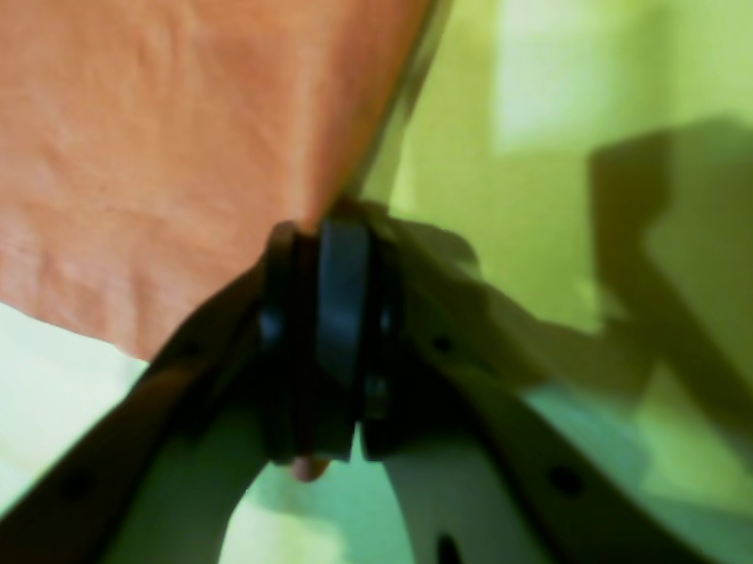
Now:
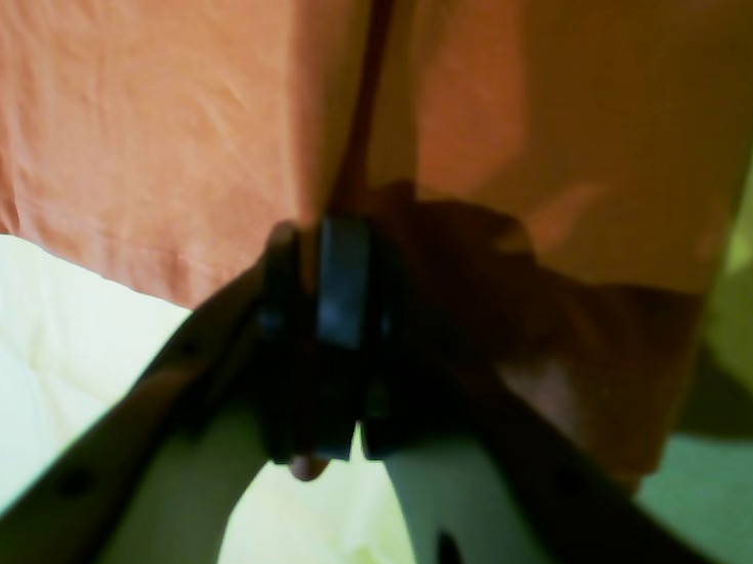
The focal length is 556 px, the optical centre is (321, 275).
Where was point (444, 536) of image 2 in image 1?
on the gripper
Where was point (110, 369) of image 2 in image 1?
[33, 426]
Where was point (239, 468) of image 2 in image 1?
on the gripper
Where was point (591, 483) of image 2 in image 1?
on the gripper
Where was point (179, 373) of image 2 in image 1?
on the gripper
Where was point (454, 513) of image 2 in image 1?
on the gripper
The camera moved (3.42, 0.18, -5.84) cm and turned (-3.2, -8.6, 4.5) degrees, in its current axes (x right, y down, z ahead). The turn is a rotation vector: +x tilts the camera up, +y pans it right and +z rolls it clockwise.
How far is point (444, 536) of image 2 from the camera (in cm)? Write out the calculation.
Match in image 1: it moves with the camera, so can't triangulate
Depth ≈ 8.1 cm
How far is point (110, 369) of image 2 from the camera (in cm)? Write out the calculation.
Match in image 1: (33, 426)
Lens distortion: small
Without the rotation = (33, 426) rotated by (3.2, 8.6, -4.5) degrees = (145, 402)
Parallax in x = 145 - 110 = 35 px
Pixels from centre = 145 - 321 = -176 px
Depth = (focal length · move right - pixels from centre · move ahead) / parallax = (556 · 3.42 - (-176) · (-5.84)) / 35 = (1901.52 - 1027.84) / 35 = 873.68 / 35 = 25.0 cm
